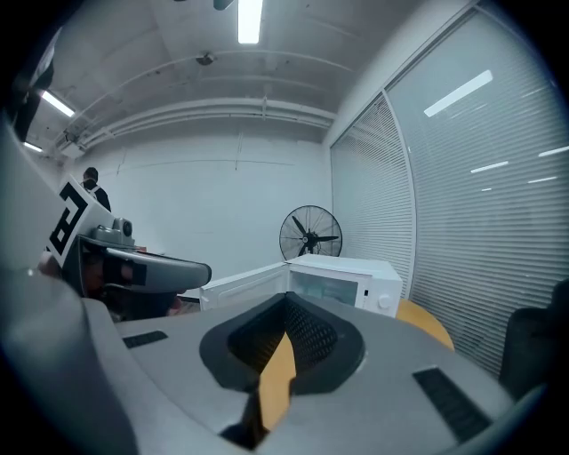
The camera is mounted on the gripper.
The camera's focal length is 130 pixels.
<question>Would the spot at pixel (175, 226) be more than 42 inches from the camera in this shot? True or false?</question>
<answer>True</answer>
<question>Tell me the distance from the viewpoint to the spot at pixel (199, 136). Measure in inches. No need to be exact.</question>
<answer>About 67 inches</answer>
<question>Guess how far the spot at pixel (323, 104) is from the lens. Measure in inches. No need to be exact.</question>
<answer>About 68 inches</answer>
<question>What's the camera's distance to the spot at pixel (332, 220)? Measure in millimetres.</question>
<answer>About 1339 millimetres</answer>
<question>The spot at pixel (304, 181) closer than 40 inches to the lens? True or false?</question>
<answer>False</answer>
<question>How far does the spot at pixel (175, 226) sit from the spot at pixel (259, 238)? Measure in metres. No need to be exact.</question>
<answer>About 1.24 metres</answer>
